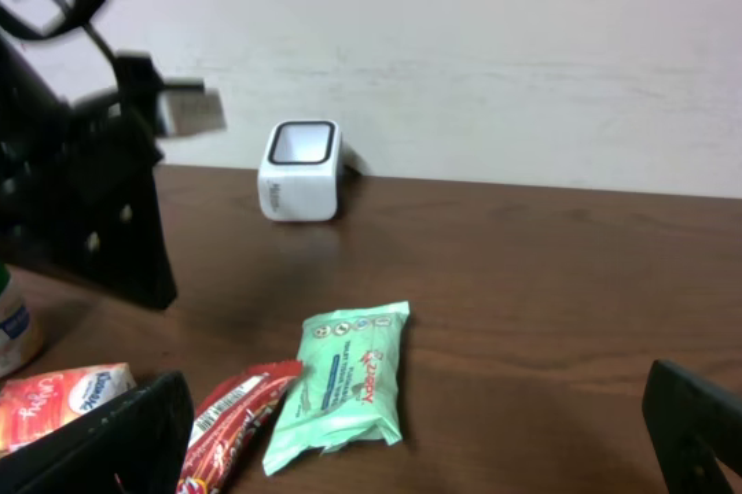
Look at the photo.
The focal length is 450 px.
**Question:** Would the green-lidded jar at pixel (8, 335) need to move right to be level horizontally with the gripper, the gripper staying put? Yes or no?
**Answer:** Yes.

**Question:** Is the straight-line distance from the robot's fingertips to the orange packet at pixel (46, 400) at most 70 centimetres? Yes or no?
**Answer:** Yes.

